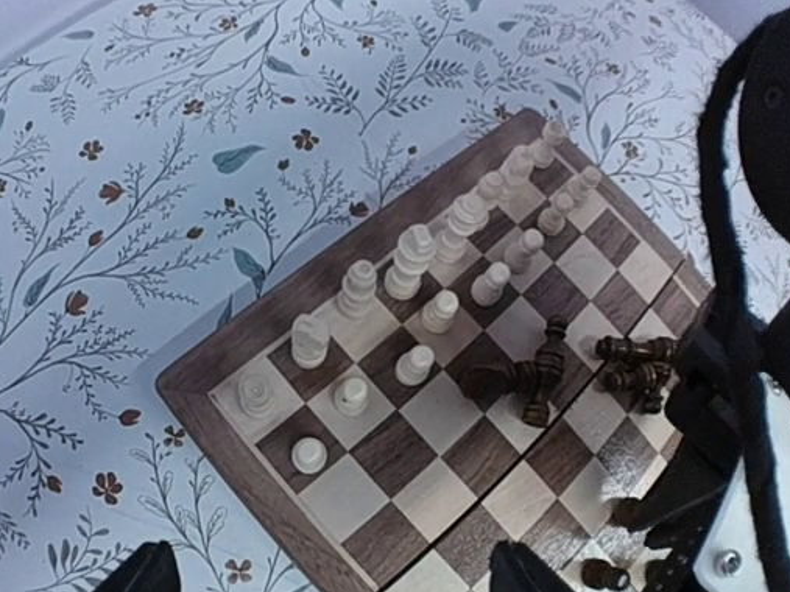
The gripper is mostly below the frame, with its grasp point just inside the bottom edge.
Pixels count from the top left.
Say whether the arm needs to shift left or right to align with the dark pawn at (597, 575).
right
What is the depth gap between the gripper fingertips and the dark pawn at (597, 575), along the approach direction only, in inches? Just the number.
3
